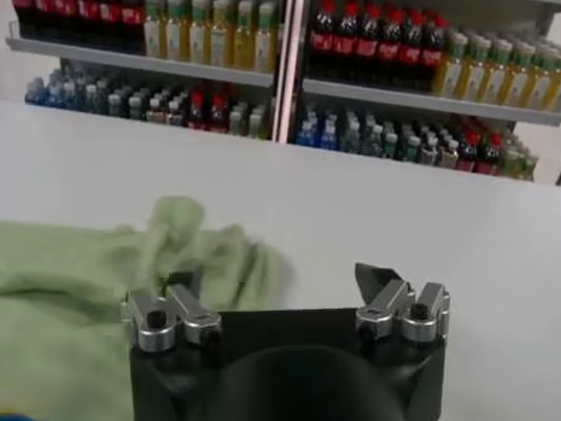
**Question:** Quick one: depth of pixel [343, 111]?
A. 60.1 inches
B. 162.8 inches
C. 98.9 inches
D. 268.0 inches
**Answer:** A

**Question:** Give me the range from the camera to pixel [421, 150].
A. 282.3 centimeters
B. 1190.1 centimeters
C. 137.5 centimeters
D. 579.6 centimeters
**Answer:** C

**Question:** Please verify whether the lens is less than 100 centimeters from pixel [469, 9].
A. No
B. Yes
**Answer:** A

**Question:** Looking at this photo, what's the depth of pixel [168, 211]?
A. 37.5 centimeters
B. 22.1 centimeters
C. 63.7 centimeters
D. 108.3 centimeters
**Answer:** A

